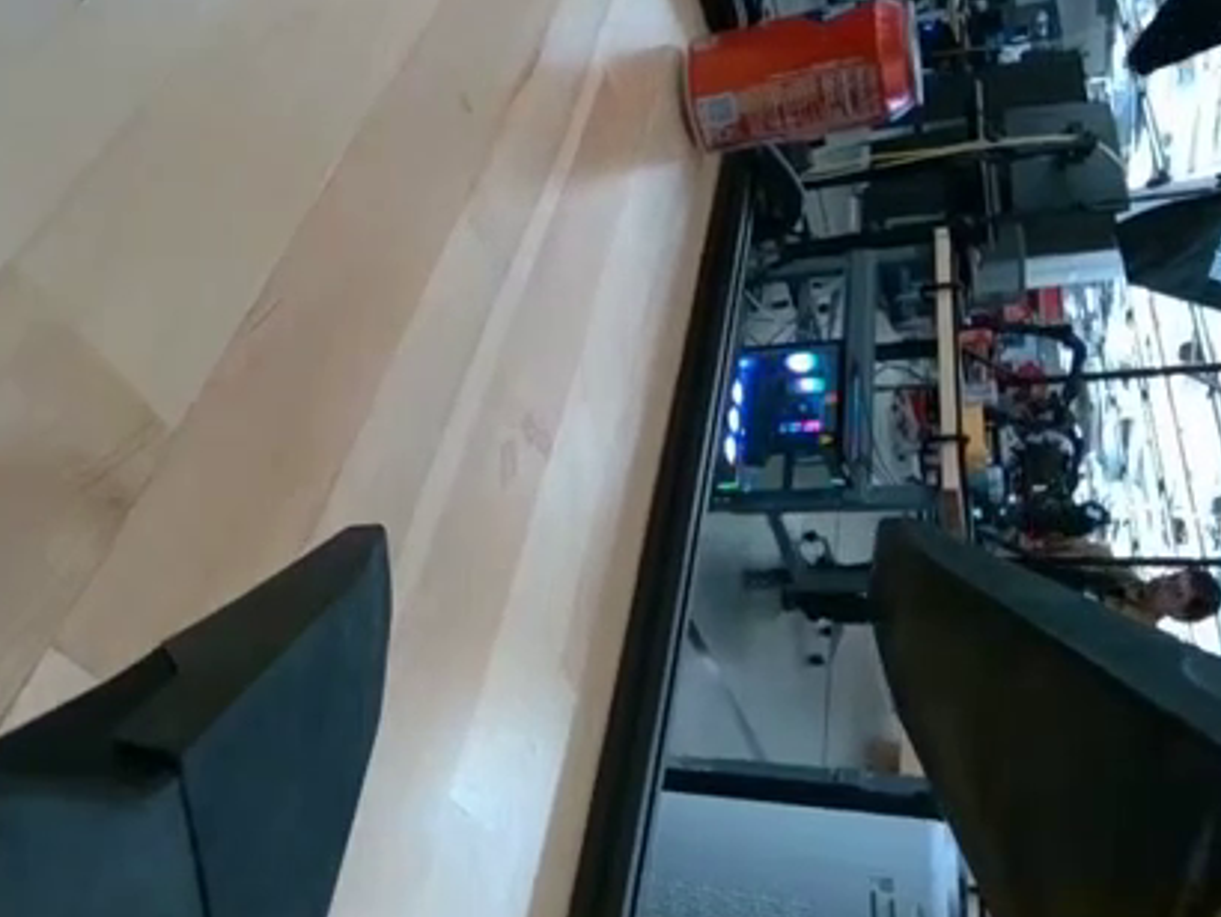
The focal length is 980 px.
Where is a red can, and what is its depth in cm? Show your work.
Position in the image: (802, 72)
Opposite edges: (685, 102), (916, 55)
Span in the image = sqrt((916 - 685)^2 + (102 - 55)^2) = 236 px
Actual span: about 12.1 cm
Distance from the camera = focal length * actual span / span in the image = 980 * 12.1 / 236 = 50.2 cm
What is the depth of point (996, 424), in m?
3.129
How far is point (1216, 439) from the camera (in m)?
3.371
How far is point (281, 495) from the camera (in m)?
0.238
